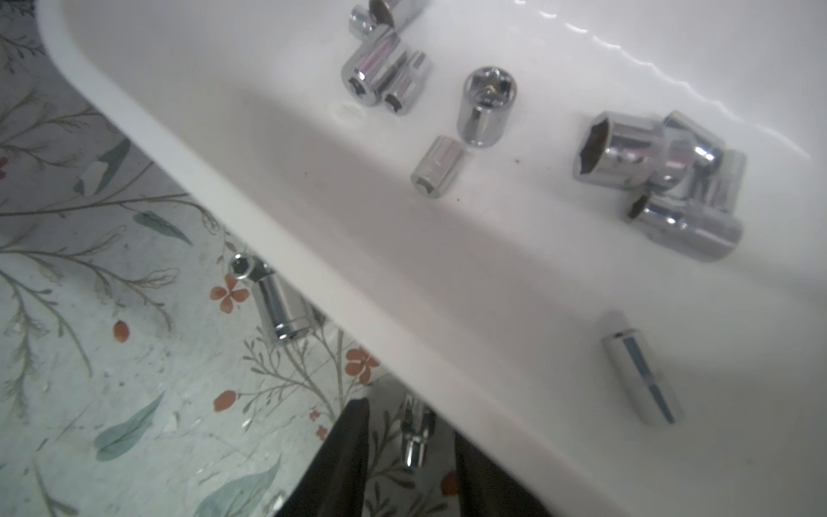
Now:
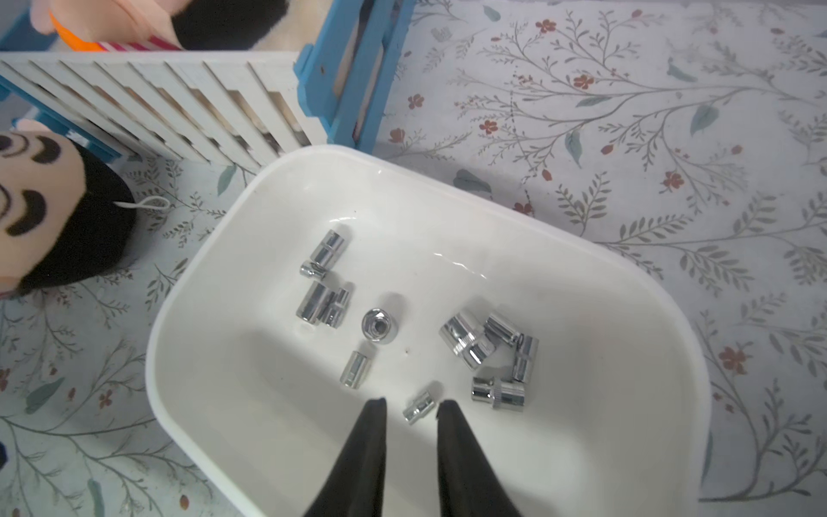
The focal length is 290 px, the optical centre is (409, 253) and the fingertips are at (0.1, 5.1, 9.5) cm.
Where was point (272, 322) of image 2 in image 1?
[295, 94]
